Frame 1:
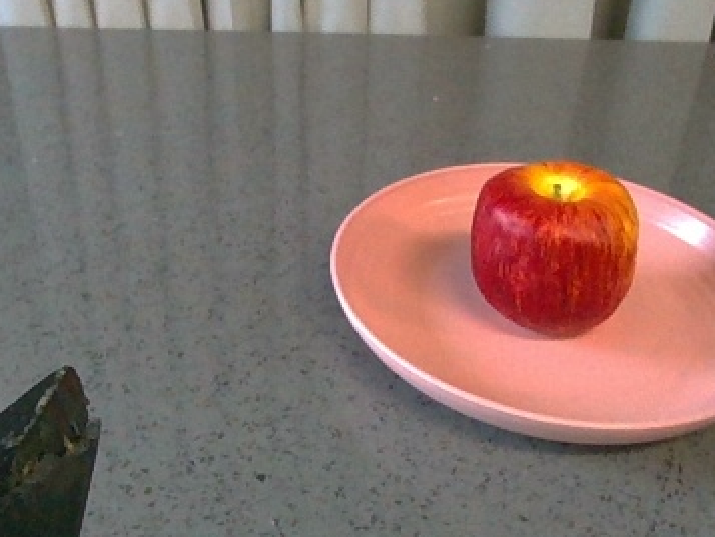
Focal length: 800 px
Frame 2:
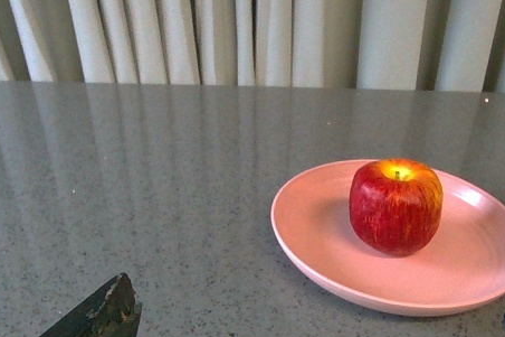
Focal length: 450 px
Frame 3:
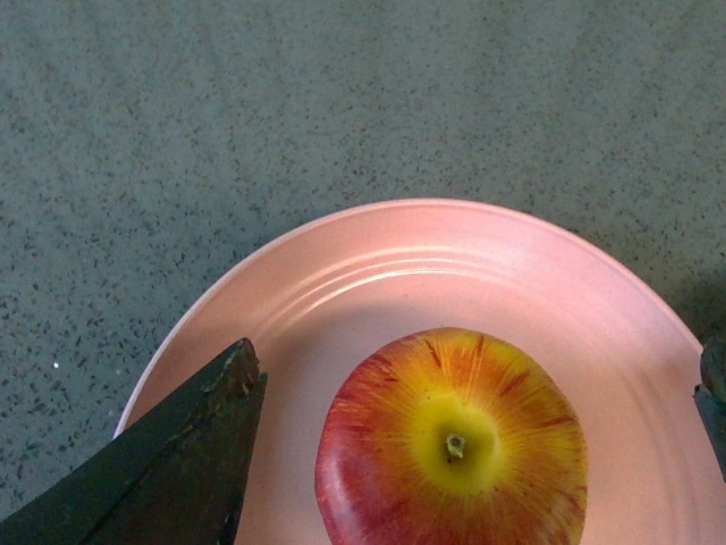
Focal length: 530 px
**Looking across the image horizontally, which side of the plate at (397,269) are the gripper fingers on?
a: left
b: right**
b

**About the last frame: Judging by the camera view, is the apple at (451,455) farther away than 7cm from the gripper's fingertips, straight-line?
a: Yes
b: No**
b

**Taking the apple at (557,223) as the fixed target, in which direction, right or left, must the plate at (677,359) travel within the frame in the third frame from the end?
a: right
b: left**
b

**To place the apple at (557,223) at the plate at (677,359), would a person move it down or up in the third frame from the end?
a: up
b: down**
b

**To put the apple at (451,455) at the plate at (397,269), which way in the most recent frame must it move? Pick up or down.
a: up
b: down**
a

